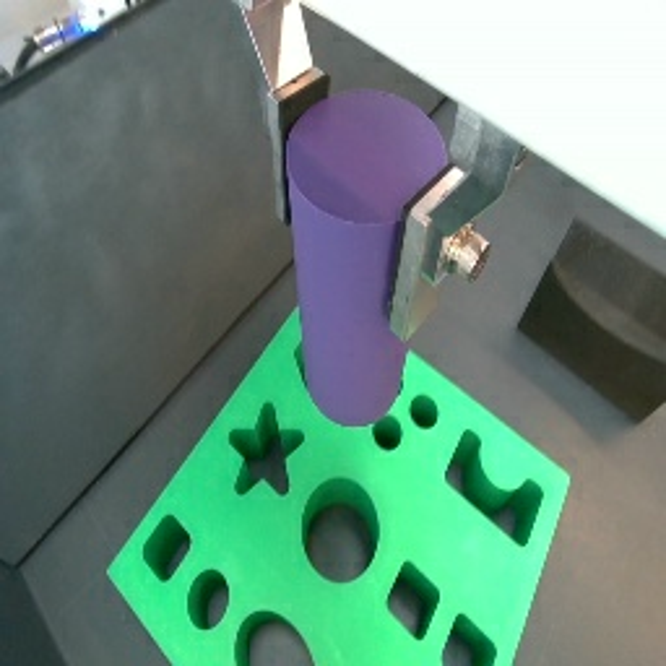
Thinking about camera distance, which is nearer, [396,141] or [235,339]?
[396,141]

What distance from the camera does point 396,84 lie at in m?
0.496

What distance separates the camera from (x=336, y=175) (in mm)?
130

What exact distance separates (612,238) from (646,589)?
0.917ft

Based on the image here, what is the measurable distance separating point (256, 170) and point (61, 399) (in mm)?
229

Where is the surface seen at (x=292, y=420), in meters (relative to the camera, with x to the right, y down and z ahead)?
(-0.024, 0.048, 0.308)

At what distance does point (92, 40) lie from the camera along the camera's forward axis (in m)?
0.322

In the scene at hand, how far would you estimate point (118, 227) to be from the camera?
337mm

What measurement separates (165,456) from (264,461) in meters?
0.086

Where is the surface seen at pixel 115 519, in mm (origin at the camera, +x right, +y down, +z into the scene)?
(-170, 111, 328)

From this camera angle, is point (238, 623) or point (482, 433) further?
point (482, 433)

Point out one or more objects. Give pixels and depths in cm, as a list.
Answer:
- board (214, 511): 28.1 cm

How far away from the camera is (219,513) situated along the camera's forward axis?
0.280 metres

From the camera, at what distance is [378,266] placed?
0.428 ft

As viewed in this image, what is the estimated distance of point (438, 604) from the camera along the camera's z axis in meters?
0.255

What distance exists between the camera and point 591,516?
0.325 metres

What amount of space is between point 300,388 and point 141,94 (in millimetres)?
229

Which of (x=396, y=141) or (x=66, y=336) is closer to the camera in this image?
(x=396, y=141)
